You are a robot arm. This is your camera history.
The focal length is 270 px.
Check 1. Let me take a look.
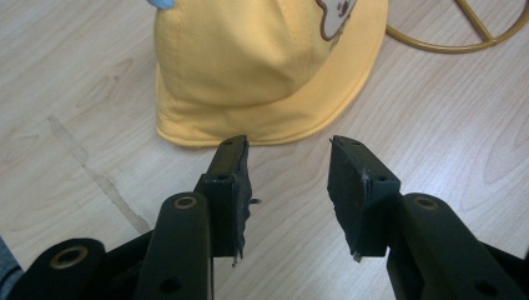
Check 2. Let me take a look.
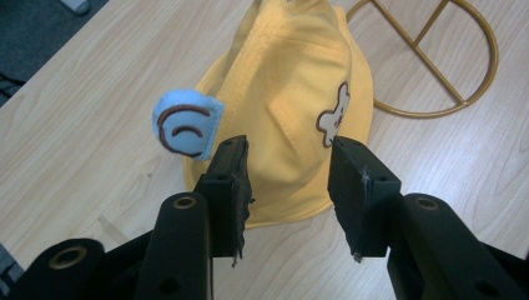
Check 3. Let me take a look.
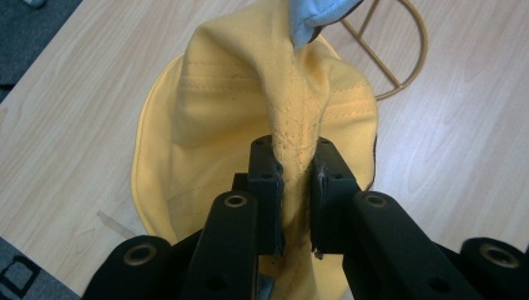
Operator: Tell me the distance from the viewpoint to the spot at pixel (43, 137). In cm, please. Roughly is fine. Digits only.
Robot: 33
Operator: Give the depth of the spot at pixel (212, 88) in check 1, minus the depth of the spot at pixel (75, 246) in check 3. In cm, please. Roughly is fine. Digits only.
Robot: -14
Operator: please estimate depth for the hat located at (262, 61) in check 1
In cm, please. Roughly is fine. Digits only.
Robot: 15
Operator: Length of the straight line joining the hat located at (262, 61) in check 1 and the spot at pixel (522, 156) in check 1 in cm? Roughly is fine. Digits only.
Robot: 20
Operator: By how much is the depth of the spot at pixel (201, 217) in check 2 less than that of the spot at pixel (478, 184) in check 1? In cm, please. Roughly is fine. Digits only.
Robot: 13
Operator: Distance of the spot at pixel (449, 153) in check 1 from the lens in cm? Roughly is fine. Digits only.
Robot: 20
